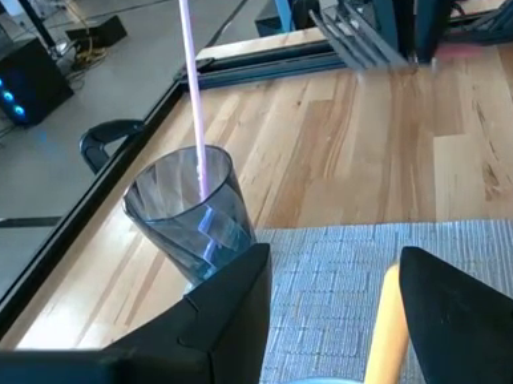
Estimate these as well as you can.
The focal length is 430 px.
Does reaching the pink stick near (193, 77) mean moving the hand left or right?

Confirmed: left.

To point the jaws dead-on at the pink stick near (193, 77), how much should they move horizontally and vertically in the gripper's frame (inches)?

Move 4.1 in left and 0.9 in up.

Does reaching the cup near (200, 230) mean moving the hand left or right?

Confirmed: left.

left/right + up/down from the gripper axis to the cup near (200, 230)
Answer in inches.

Move the gripper 3.6 in left and 3.3 in down.

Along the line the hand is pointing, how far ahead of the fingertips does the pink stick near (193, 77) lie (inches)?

Still 10.7 in.

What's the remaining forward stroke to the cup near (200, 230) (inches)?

That'd be 8.1 in.

